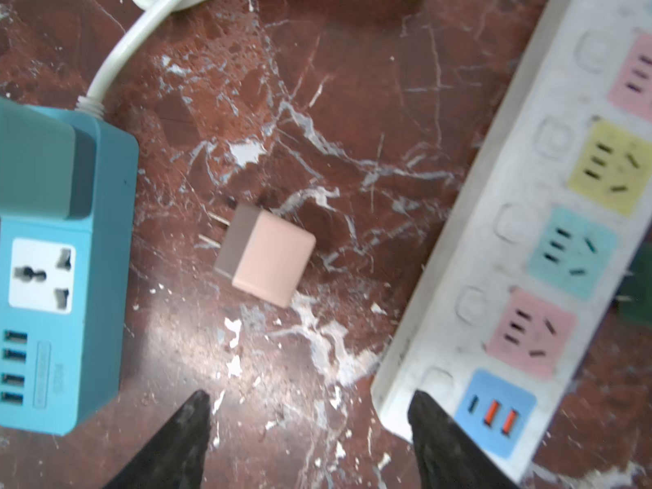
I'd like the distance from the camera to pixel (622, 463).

18.2cm.

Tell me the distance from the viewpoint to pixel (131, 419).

16.8cm.

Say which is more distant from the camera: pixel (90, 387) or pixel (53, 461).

Pixel (53, 461).

